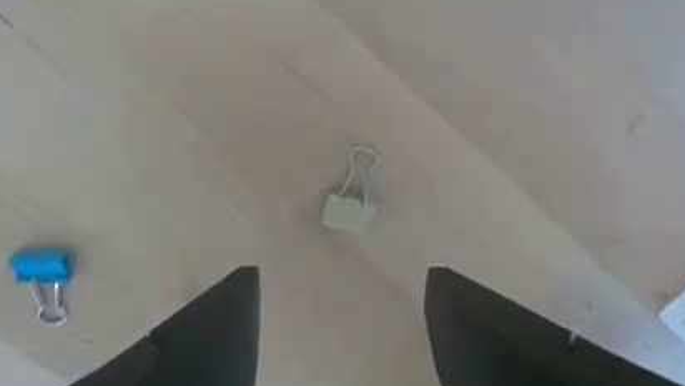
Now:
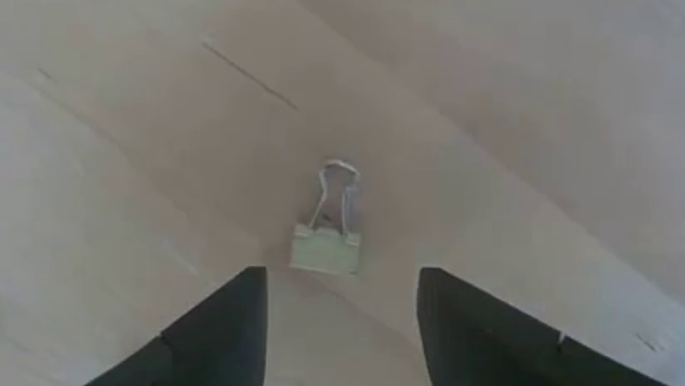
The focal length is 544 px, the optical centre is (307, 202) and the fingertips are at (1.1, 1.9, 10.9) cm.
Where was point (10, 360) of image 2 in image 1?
[95, 288]
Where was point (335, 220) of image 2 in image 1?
[358, 192]
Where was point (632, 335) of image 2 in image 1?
[575, 297]
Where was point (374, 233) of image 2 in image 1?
[388, 204]
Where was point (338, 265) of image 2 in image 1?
[358, 228]
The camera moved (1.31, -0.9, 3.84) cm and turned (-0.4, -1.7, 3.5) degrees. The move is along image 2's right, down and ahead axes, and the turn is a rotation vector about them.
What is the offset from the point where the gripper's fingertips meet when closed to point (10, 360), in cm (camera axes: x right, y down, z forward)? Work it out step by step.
Same point in image 1: (95, 288)
Lens distortion: small
Without the rotation = (95, 288) rotated by (0.4, 1.7, -3.5) degrees = (119, 295)
Shift in x = 119 − 10 = 109 px
Pixels from centre = 119 − 307 = -188 px
Depth = (focal length × move right − pixels from centre × move ahead) / shift = (544 × 1.31 − (-188) × 3.84) / 109 = (712.64 − (-721.92)) / 109 = 1434.56 / 109 = 13.2 cm
Right of the camera = (x − centre x) × depth / focal length = (10 − 307) × 13.2 / 544 = -7.2 cm
Down from the camera = (y − centre y) × depth / focal length = (360 − 202) × 13.2 / 544 = 3.8 cm
Offset = (right, down, depth) − fingertips = (-7.2, 3.8, 13.2) − (1.1, 1.9, 10.9) = (-8.3, 1.9, 2.3) cm
Would closing now pinch that exact spot? no
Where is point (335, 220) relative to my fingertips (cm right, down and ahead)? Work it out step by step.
Same point in image 1: (358, 192)
Lens distortion: small
Without the rotation = (358, 192) rotated by (0.4, 1.7, -3.5) degrees = (374, 185)
Shift in x = 374 − 335 = 39 px
Pixels from centre = 374 − 307 = 67 px
Depth = (focal length × move right − pixels from centre × move ahead) / shift = (544 × 1.31 − 67 × 3.84) / 39 = (712.64 − 257.28) / 39 = 455.36 / 39 = 11.7 cm
Right of the camera = (x − centre x) × depth / focal length = (335 − 307) × 11.7 / 544 = 0.6 cm
Down from the camera = (y − centre y) × depth / focal length = (220 − 202) × 11.7 / 544 = 0.4 cm
Offset = (right, down, depth) − fingertips = (0.6, 0.4, 11.7) − (1.1, 1.9, 10.9) = (-0.5, -1.5, 0.8) cm
Would closing now pinch that exact spot? maybe
